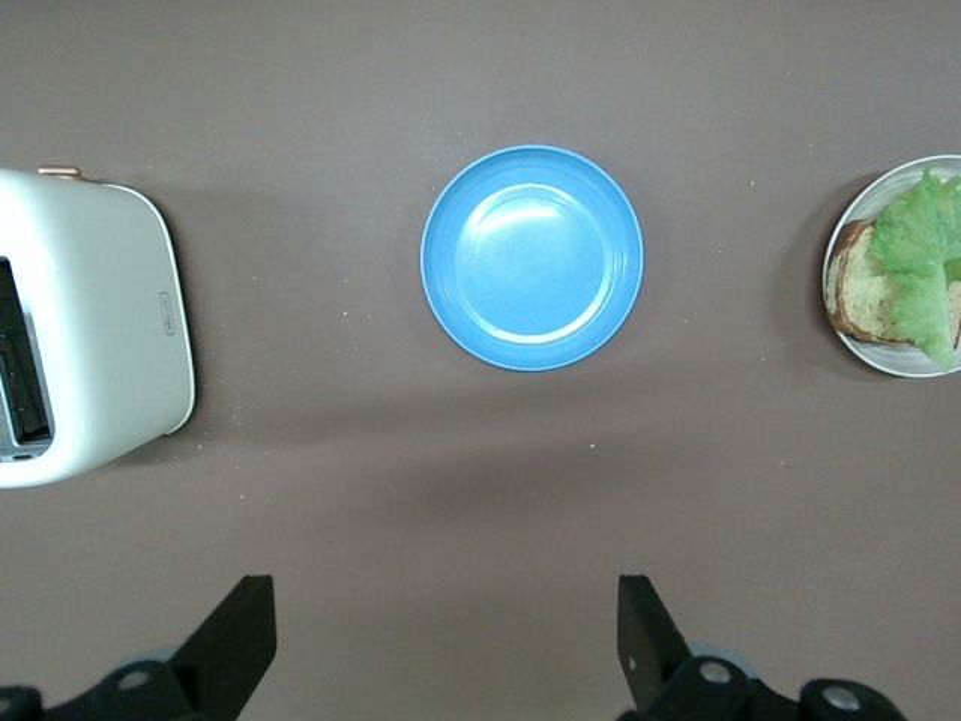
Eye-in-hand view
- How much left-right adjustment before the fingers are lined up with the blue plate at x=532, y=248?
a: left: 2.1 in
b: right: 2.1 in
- b
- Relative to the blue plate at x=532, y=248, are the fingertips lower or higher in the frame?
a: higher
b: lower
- b
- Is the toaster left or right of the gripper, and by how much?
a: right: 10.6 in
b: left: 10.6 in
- b
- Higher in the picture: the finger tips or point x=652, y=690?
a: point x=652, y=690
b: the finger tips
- b
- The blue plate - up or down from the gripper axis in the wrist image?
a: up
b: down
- a
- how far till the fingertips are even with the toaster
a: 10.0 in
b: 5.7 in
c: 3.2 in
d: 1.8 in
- a
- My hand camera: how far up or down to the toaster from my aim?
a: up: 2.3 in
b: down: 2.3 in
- a
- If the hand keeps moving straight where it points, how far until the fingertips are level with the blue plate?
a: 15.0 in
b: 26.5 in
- a
